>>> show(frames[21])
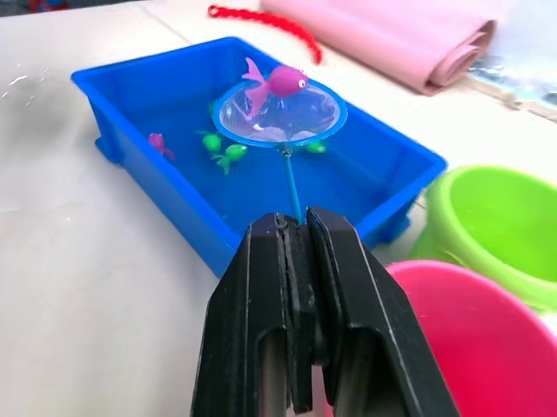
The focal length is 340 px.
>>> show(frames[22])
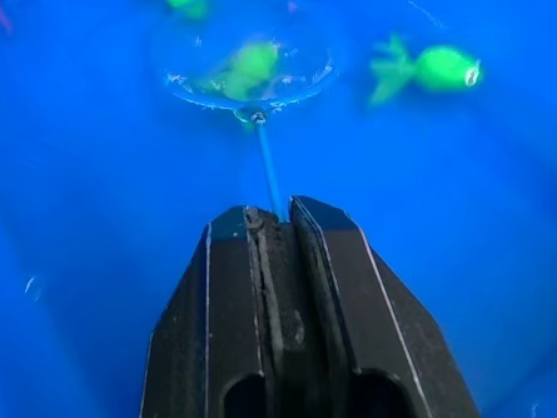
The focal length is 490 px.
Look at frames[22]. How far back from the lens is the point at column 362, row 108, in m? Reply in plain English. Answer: 0.184 m, roughly.
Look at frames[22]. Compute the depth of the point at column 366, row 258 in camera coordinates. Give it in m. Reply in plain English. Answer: Depth: 0.071 m.
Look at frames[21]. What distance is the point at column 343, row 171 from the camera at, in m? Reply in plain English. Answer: 0.349 m.
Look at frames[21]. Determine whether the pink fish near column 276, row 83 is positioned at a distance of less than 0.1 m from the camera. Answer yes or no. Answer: No
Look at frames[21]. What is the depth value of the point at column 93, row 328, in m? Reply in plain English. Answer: Somewhere near 0.237 m.
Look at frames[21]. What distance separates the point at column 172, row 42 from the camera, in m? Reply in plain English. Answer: 0.573 m, roughly.
